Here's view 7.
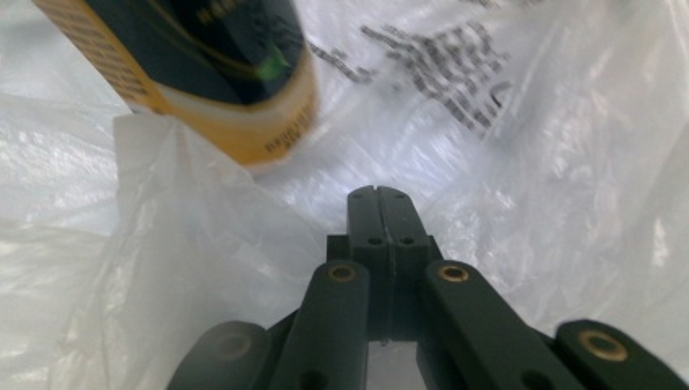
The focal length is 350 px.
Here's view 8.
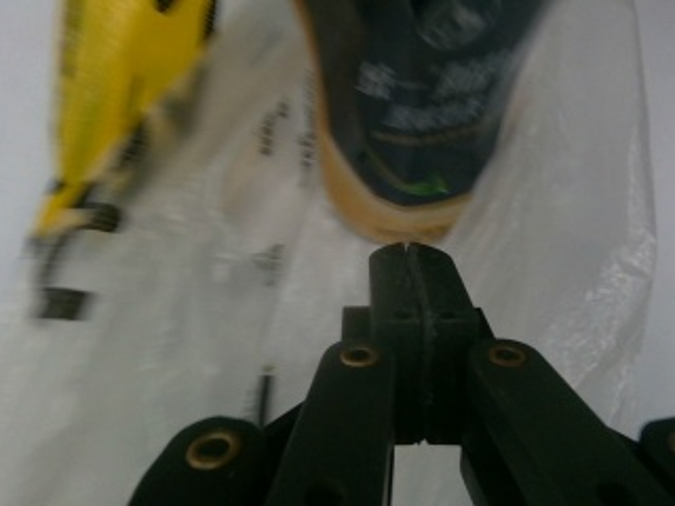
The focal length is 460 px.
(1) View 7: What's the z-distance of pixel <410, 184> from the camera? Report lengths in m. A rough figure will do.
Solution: 0.13 m.
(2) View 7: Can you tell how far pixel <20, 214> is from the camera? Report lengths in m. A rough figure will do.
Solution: 0.12 m.
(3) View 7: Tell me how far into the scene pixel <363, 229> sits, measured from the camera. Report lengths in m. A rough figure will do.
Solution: 0.08 m.
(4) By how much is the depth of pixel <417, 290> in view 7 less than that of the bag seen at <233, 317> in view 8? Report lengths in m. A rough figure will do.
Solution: 0.08 m.
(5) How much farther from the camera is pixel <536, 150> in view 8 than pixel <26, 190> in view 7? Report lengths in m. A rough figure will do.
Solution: 0.04 m.
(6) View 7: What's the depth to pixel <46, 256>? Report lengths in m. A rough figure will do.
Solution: 0.12 m.
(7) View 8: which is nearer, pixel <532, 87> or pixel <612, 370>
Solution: Pixel <612, 370>.
